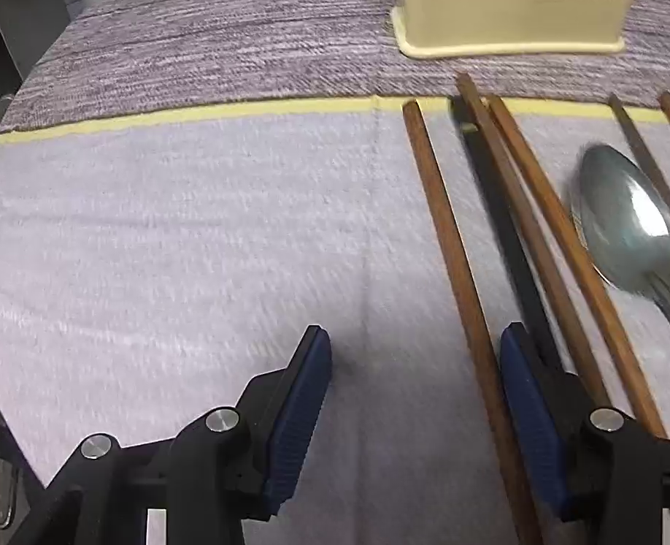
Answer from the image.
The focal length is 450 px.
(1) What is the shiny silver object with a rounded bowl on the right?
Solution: A metal spoon
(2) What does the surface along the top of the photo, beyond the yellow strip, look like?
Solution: It has a streaky, woven-looking pattern of mixed greyish-purple and lighter tones.
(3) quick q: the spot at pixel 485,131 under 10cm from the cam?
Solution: No
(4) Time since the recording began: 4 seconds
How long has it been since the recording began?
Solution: 4 seconds
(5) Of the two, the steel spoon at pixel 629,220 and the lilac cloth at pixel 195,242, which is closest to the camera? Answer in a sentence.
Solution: Of the steel spoon at pixel 629,220 and the lilac cloth at pixel 195,242, the lower depth value goes to the steel spoon.
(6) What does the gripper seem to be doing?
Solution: It seems to be reaching to pick up a brown stick, likely a chopstick, from the cloth.
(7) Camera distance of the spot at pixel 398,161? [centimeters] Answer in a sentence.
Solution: Looking through the camera, the spot at pixel 398,161 is about 16.8cm away.
